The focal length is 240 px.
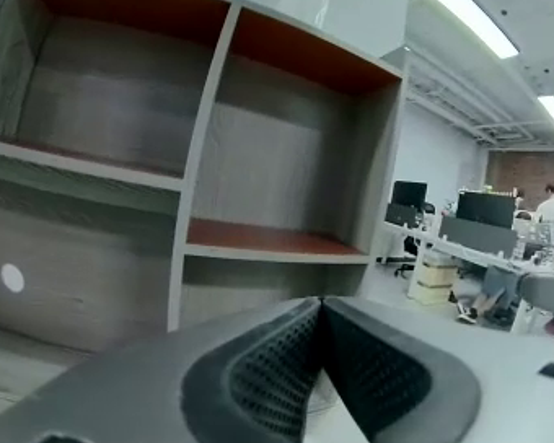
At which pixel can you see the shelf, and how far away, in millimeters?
[173, 165], 352 millimeters

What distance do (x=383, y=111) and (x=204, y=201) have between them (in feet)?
1.010

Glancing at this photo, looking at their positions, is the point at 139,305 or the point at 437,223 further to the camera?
the point at 437,223

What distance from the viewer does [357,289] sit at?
1.153 ft

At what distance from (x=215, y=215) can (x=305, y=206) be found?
0.151m

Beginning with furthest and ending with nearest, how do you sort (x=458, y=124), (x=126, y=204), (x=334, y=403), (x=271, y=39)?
(x=458, y=124), (x=334, y=403), (x=126, y=204), (x=271, y=39)

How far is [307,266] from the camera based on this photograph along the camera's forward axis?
1.483ft

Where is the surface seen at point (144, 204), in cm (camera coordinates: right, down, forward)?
(-19.5, -2.1, 34.8)

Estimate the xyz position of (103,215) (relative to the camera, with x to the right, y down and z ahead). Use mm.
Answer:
(-259, -1, 340)

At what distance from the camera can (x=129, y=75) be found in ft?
0.990

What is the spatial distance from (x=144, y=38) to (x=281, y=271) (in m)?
0.438

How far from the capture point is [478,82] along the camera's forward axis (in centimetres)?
213.7

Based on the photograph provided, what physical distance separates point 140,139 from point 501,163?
5426mm

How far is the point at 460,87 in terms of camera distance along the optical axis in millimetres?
2341

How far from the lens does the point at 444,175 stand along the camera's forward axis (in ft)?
11.389

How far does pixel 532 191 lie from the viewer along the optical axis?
2.883m

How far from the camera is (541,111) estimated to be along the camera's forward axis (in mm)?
1987

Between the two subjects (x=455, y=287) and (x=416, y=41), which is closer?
(x=416, y=41)
